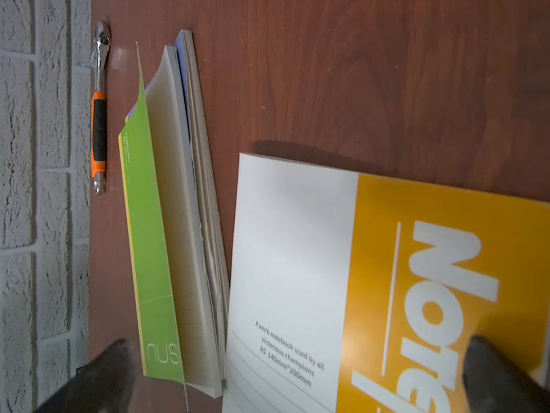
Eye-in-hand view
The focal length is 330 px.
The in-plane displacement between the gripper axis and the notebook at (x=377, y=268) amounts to 0.03 m to the right and 0.00 m up.
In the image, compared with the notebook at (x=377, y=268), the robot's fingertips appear lower.
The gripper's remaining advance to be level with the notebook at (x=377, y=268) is 0.03 m.
